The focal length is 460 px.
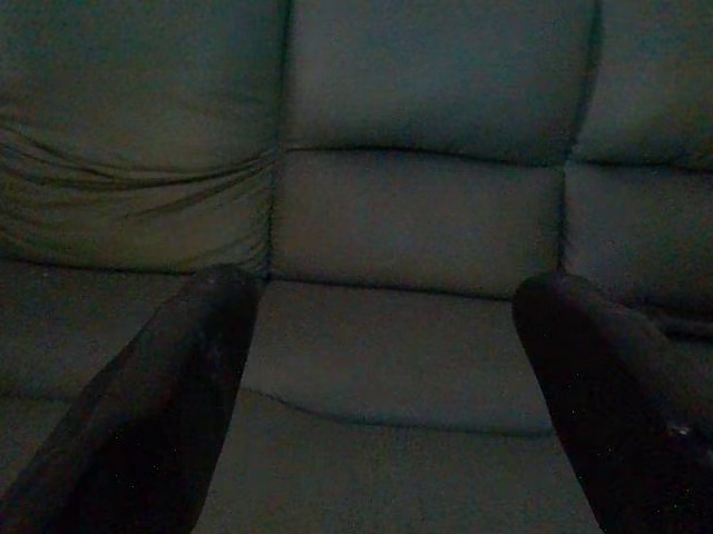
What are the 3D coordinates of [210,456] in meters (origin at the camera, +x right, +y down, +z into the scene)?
(-0.024, 0.031, 0.073)

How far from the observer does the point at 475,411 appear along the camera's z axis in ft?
1.879

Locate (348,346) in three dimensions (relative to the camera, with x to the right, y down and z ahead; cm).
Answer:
(-1.8, 11.5, 64.3)

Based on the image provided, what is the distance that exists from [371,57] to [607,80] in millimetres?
413

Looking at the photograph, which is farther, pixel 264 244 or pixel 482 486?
pixel 264 244

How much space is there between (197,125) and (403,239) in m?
0.398

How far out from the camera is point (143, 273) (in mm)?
778

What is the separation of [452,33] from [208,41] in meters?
0.395

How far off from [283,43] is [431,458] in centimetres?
67.6

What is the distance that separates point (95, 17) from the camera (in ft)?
2.241

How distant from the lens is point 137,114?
727 mm

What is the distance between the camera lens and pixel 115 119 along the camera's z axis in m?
0.726

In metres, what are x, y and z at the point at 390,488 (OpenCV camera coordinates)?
(0.030, 0.228, 0.461)

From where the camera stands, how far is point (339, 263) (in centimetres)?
80.5

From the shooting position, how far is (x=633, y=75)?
0.780 m

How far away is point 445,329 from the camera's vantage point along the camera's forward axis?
711mm

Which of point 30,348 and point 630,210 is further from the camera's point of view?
point 630,210

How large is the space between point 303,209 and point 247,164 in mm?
125

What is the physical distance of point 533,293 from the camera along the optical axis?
3.92 inches

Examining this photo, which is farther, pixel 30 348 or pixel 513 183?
pixel 513 183

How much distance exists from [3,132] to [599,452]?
0.941 metres
